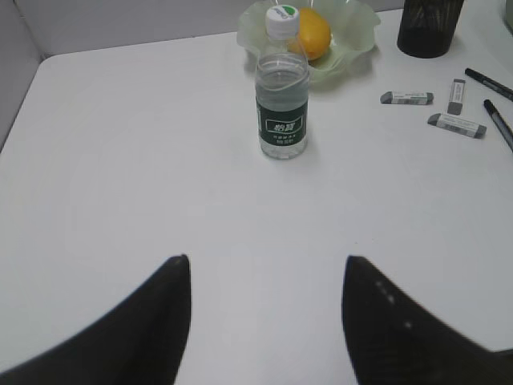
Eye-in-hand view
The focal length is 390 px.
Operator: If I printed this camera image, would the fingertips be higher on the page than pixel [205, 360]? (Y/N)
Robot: Y.
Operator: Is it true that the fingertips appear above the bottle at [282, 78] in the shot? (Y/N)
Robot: N.
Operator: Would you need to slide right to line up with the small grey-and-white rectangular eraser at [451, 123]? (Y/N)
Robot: Y.
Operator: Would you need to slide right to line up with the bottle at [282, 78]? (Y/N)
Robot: Y.
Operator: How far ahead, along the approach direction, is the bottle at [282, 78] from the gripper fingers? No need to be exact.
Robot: 12 in.
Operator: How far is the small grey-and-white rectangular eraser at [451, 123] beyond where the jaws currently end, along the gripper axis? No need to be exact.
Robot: 15 in.
